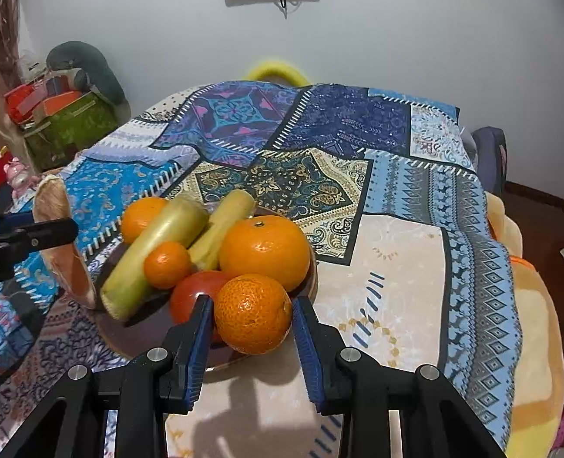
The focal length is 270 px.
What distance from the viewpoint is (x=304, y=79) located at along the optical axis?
1.10m

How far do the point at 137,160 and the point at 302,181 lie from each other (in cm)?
26.1

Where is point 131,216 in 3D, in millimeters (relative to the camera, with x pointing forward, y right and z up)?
(219, -137, 12)

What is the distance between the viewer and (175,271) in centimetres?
16.0

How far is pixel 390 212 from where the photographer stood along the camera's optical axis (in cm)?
27.8

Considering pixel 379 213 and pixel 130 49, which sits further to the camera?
pixel 130 49

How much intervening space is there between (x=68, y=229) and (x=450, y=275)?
0.30 meters

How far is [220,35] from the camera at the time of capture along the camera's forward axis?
3.251 ft

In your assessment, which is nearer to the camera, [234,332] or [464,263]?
[234,332]

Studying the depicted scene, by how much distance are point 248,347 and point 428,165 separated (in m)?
0.35

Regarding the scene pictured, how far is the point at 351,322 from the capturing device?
0.613 feet

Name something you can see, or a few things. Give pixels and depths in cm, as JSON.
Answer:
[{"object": "mandarin", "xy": [252, 314], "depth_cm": 10.8}, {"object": "plate", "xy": [137, 334], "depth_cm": 17.0}]

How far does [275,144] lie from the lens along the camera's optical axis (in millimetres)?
400

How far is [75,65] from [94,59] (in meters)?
0.12

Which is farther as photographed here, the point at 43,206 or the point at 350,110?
the point at 350,110

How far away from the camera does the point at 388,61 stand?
0.96m

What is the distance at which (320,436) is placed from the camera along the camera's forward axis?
132 mm

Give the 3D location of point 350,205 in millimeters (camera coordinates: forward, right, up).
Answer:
(295, 77, 27)
